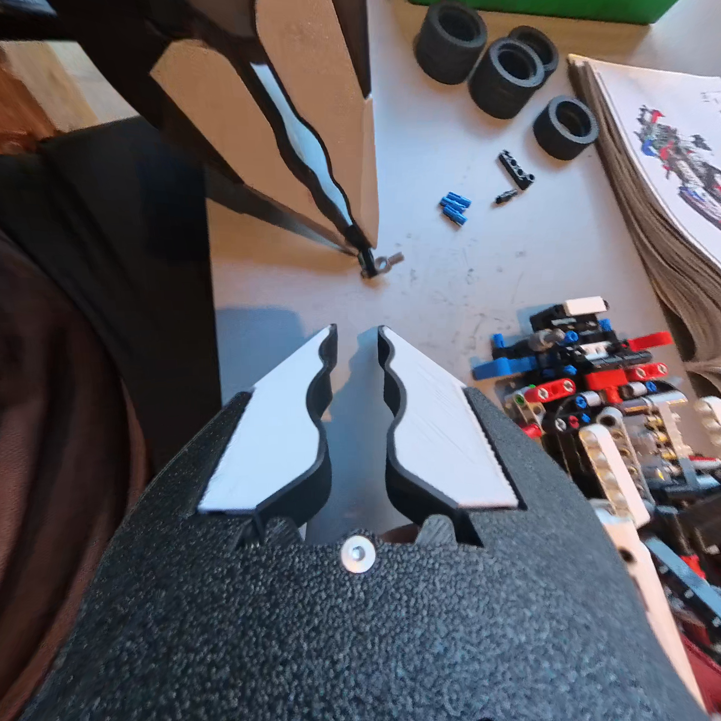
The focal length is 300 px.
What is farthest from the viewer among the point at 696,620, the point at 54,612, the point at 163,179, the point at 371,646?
the point at 163,179

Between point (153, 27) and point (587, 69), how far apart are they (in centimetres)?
30.0

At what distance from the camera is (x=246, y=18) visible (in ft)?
0.33

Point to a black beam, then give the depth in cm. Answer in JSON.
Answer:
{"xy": [515, 169], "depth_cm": 20.5}

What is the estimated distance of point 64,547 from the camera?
141mm

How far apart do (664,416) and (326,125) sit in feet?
0.65

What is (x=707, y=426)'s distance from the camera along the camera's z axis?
0.15 metres

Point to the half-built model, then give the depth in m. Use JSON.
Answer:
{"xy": [585, 374], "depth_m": 0.147}

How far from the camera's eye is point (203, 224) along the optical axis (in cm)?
23.3

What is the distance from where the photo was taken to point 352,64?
101mm

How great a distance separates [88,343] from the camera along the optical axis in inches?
7.08

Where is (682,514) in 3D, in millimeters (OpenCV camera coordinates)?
(122, 58, 115)

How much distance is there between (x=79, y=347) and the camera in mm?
172

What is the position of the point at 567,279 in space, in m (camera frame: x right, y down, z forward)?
(0.136, -0.053, 0.199)

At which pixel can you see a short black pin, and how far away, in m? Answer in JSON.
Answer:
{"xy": [506, 195], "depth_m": 0.196}

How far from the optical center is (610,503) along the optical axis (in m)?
0.12

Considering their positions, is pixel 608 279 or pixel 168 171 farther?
pixel 168 171

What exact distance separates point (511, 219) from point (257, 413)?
0.668 ft

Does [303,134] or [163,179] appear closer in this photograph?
[303,134]

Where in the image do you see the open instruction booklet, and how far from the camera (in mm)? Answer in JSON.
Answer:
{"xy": [663, 128], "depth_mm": 235}

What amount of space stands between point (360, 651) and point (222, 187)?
19.2cm
